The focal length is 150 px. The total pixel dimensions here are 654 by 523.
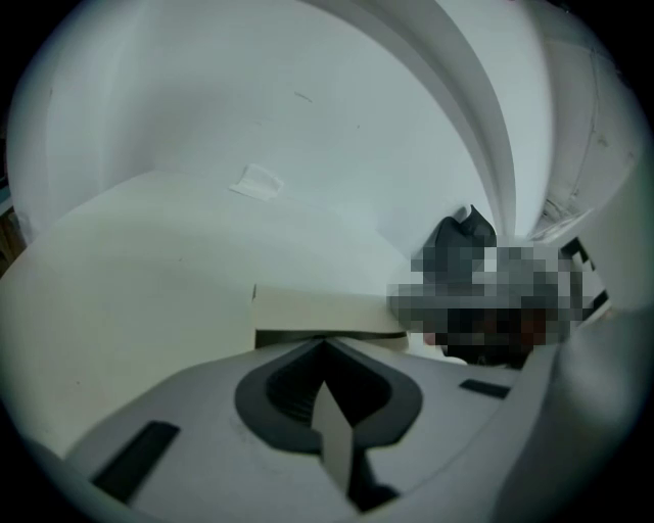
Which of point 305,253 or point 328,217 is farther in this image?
point 328,217

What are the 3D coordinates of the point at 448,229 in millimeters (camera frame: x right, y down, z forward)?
(689, -178, 730)

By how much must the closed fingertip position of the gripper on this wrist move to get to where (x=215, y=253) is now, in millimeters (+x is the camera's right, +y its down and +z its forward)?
(-143, -62, 54)

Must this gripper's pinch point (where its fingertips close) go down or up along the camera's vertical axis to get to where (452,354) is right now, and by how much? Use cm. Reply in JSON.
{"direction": "down", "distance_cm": 4.0}

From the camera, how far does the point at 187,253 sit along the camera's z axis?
0.142 metres

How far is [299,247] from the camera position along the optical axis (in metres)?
0.263

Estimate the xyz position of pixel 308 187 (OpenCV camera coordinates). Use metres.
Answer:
(-0.055, -0.224, 0.442)

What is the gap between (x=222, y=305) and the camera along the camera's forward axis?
12.1 centimetres

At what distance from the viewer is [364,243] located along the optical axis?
0.417 meters

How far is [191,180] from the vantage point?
11.14 inches

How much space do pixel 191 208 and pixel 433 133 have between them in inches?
30.54

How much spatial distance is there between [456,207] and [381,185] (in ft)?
1.922

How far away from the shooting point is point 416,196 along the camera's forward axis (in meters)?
0.582

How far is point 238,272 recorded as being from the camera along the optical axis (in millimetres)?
161

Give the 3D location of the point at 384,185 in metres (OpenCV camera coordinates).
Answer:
(0.214, -0.276, 0.510)

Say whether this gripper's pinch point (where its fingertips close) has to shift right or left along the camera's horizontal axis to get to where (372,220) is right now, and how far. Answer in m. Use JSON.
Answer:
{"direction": "right", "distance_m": 0.178}

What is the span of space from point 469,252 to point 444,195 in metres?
0.489

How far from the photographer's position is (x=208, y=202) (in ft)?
0.798

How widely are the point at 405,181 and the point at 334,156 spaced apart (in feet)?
0.998

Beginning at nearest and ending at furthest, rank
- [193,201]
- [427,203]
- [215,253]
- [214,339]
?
1. [214,339]
2. [215,253]
3. [193,201]
4. [427,203]

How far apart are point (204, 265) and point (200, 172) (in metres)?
0.360

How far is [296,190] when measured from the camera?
438 millimetres

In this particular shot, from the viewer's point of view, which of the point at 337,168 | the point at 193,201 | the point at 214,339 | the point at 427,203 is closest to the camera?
the point at 214,339

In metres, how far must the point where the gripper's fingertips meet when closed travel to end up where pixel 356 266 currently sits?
0.203

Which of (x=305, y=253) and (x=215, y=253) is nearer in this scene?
(x=215, y=253)

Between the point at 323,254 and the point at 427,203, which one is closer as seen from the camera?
the point at 323,254

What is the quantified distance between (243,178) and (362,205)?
1.312 feet
